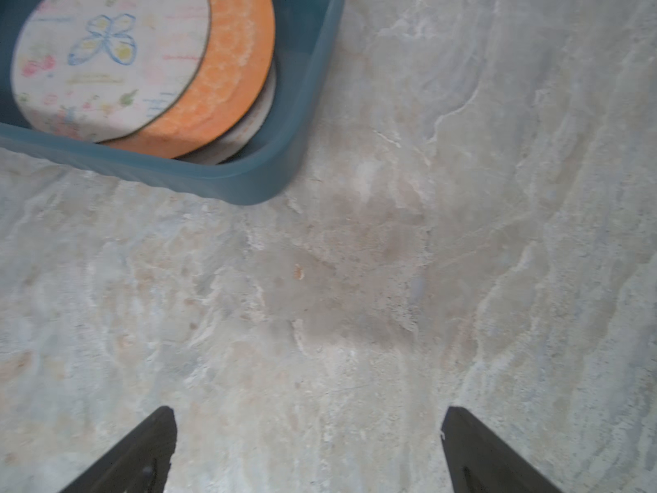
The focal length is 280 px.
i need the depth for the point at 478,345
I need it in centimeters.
about 19 centimeters
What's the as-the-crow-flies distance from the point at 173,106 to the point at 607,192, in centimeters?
about 34 centimeters
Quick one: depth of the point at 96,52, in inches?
about 9 inches
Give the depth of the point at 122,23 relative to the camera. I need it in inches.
about 9 inches
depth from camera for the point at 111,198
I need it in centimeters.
about 23 centimeters
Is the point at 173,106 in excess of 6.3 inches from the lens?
yes
